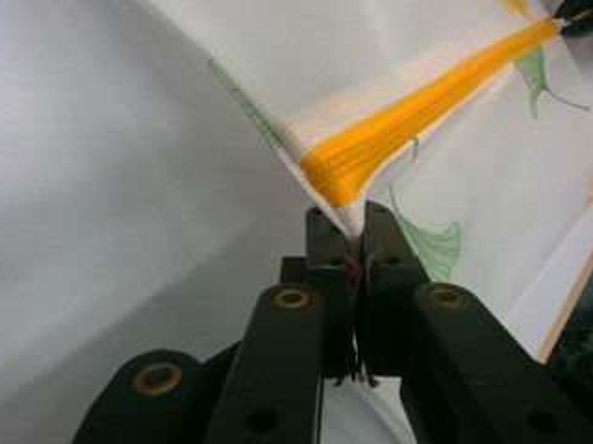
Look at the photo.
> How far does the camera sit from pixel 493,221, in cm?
It's 18.3 cm away.
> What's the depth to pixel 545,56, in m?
The camera is 0.253 m from pixel 545,56.
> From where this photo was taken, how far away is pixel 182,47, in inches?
The camera is 5.6 in from pixel 182,47.
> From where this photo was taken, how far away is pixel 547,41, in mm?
Depth: 259 mm.
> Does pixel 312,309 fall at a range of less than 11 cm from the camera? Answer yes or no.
Yes
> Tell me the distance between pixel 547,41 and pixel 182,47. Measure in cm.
Estimated: 24.3 cm.
